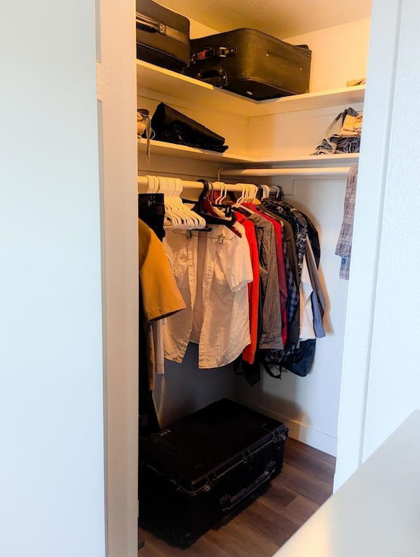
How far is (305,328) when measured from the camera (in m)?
2.37

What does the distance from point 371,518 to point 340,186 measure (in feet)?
6.84

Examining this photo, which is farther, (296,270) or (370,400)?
(296,270)

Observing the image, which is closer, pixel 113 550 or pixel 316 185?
pixel 113 550

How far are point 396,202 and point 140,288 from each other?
1.02 metres

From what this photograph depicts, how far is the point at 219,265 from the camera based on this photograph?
2182mm

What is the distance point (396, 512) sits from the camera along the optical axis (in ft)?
1.66

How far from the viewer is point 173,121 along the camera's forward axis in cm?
193

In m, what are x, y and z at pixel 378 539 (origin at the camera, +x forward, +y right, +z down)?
(0.47, 0.18, 0.28)

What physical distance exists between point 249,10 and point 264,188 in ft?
2.88

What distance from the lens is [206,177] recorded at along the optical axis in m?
2.50

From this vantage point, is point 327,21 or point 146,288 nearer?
point 146,288

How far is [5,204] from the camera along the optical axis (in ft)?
4.30

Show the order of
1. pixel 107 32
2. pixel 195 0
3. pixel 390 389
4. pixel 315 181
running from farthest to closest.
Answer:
pixel 315 181 > pixel 195 0 > pixel 107 32 > pixel 390 389

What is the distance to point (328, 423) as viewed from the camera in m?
2.55

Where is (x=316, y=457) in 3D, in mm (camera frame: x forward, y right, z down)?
(2529, 627, 1054)

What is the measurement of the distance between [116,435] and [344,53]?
2.13 metres

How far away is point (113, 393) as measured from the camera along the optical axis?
4.46 ft

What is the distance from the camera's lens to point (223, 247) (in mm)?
2152

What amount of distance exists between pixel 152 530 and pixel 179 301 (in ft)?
3.78

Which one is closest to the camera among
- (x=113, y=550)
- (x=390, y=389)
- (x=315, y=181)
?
(x=390, y=389)

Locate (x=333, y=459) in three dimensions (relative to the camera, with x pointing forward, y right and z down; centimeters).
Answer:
(251, 72, 106)

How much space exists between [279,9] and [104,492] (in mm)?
2183
